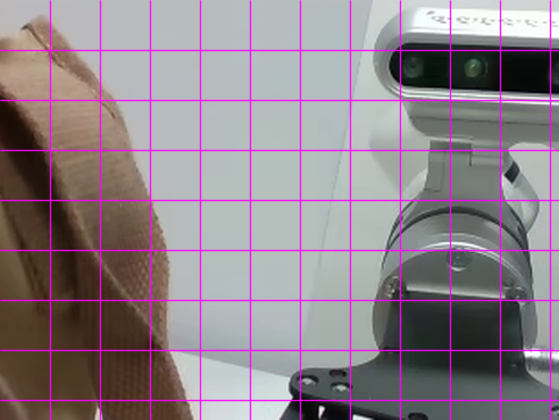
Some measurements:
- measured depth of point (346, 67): 0.784 m
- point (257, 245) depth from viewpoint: 0.806 m
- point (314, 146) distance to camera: 0.794 m
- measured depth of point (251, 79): 0.788 m
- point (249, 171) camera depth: 0.798 m
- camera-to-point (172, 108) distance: 0.793 m
